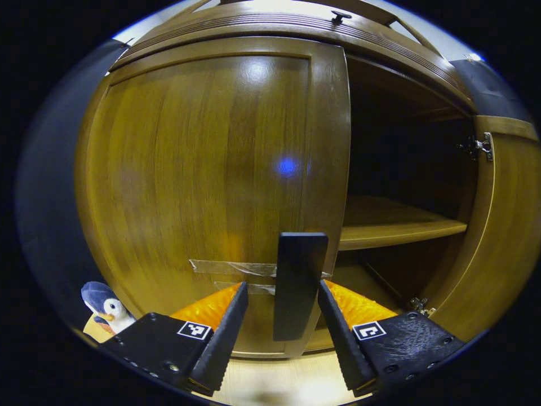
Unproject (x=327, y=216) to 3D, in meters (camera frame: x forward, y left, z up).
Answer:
(0.136, -0.044, -0.012)

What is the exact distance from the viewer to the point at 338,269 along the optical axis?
517 mm

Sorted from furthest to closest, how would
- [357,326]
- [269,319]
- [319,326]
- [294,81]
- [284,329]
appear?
[319,326], [269,319], [284,329], [294,81], [357,326]

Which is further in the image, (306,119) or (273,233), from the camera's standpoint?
(273,233)

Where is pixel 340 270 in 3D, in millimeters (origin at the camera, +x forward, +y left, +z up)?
(510, -221, -247)

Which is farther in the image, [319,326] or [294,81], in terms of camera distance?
[319,326]

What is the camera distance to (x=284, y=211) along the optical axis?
0.138m

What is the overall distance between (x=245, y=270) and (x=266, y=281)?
0.90 inches

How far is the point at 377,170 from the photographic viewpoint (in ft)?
1.389

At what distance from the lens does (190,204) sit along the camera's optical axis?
0.135 meters

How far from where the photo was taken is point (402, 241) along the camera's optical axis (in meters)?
0.144

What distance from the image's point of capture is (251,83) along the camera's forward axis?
0.360 feet

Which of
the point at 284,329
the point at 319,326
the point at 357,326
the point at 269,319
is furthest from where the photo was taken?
the point at 319,326

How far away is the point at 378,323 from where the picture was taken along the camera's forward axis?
0.188 ft

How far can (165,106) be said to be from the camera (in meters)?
0.110

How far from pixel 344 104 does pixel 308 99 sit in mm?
29

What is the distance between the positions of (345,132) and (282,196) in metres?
0.074

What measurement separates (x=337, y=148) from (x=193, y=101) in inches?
4.80

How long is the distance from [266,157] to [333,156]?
0.050 metres

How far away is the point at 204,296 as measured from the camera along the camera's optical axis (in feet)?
0.532

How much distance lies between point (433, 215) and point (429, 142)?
0.177 meters

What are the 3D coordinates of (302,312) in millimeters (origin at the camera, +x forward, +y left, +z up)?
(132, -26, -112)

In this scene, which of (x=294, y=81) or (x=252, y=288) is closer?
(x=294, y=81)
